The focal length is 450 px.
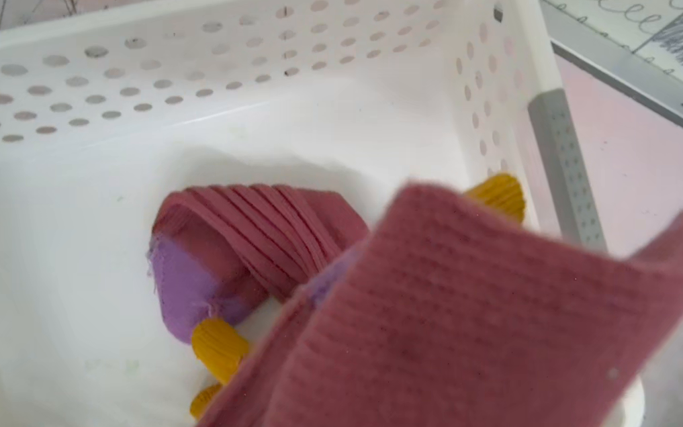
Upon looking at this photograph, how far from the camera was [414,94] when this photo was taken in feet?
0.870

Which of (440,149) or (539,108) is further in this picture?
(440,149)

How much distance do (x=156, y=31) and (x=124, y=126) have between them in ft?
0.222

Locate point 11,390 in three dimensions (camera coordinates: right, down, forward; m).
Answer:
(-0.159, 0.082, 0.231)

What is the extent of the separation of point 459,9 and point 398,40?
3.2cm

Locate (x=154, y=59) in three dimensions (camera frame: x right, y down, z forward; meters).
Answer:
(-0.073, -0.056, 0.201)

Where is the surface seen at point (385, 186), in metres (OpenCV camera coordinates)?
(0.026, -0.013, 0.258)

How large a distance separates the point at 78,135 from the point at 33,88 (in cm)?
3.9

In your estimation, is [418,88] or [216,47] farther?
[418,88]

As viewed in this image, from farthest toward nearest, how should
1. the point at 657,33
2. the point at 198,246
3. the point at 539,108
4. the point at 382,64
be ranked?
the point at 657,33
the point at 382,64
the point at 198,246
the point at 539,108

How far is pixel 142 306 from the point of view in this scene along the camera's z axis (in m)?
0.241

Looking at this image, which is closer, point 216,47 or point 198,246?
point 216,47

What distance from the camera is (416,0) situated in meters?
0.209

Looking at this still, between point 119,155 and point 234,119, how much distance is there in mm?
59

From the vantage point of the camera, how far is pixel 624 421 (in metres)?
0.164

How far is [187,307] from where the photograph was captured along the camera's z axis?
0.756ft

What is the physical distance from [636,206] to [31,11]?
1.163 ft

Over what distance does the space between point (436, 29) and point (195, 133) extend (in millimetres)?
132

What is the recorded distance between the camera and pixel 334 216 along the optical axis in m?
0.240

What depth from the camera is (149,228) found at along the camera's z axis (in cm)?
24.6

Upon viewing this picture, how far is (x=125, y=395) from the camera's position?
233 mm

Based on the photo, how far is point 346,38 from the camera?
0.224 meters

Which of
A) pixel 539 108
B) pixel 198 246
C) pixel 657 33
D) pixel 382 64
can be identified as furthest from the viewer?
pixel 657 33
